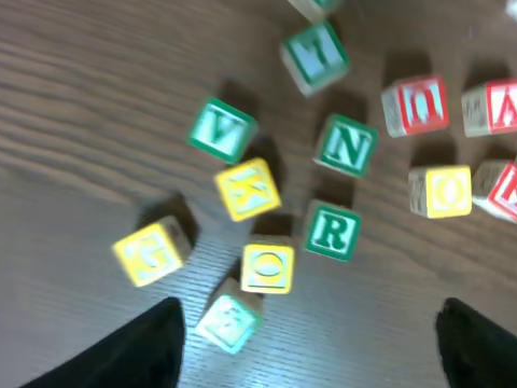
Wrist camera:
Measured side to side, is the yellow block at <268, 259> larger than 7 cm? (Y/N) N
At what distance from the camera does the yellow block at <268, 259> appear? I'd estimate 8.4 in.
